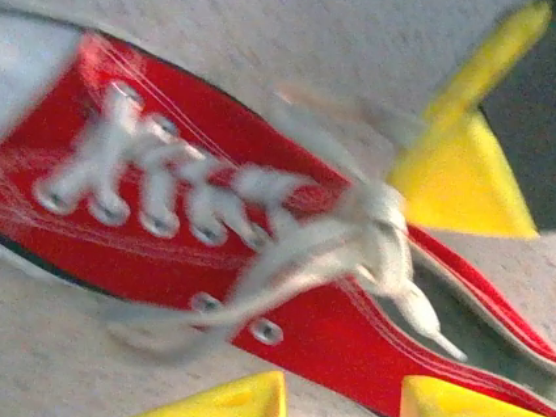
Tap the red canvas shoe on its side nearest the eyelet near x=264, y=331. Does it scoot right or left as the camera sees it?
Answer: left
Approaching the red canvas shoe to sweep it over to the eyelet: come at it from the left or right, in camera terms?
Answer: left
